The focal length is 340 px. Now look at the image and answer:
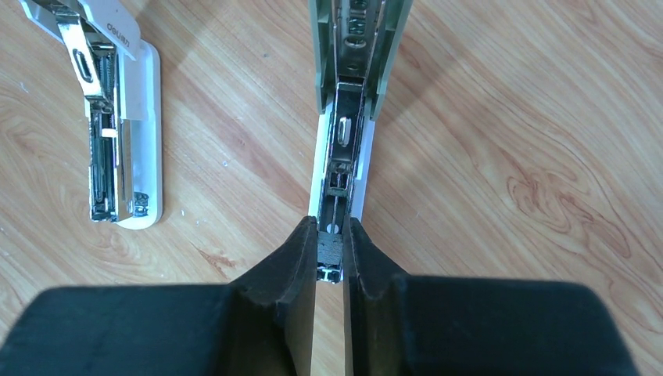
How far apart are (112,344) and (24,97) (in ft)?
0.785

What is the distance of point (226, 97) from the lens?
0.189 m

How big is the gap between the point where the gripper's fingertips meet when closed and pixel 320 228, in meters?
0.015

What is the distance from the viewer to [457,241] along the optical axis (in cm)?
19.3

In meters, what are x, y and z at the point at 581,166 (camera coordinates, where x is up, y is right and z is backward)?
(0.011, 0.139, -0.183)

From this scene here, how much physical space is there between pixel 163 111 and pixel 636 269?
28.5 cm

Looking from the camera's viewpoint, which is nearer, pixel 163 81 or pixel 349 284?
pixel 349 284

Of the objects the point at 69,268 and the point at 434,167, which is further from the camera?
the point at 69,268

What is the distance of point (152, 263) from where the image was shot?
0.207m

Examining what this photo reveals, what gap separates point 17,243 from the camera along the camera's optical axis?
0.210 meters

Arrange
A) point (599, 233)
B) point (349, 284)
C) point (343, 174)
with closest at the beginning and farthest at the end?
point (349, 284), point (343, 174), point (599, 233)

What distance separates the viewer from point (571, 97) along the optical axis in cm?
17.8

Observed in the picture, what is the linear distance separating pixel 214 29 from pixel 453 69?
5.20 inches

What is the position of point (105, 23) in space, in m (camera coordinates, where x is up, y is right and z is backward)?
(0.070, -0.096, -0.144)

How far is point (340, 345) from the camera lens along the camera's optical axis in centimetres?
20.8

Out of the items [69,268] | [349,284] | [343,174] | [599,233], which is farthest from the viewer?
[69,268]

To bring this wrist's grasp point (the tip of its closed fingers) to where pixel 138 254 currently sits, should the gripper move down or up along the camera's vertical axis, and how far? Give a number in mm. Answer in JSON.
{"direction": "down", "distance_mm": 24}

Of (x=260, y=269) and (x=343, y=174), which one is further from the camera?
(x=343, y=174)

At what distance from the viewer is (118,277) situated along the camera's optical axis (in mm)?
210

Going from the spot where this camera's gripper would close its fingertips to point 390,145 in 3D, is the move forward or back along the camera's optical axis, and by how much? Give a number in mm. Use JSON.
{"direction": "forward", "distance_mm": 38}

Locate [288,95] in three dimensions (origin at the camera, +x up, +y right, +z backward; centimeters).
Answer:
(5.1, -2.2, -18.6)

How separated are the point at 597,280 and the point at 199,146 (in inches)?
9.55

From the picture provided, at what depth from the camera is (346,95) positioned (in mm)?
140

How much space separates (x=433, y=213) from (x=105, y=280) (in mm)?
207

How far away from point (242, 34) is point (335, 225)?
11.6 centimetres

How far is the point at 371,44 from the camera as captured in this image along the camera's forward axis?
11.3 cm

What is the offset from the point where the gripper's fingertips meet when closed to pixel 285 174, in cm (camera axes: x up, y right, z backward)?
(2.5, -1.8, -4.4)
